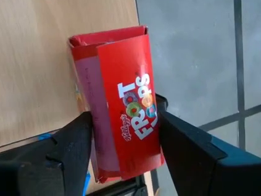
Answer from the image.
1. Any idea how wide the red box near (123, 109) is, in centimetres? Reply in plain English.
The physical width of the red box near (123, 109) comes out to 3.2 cm.
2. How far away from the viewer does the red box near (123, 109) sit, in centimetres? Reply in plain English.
The red box near (123, 109) sits 9.0 cm from the camera.
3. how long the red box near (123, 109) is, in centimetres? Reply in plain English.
The physical length of the red box near (123, 109) comes to roughly 7.3 cm.
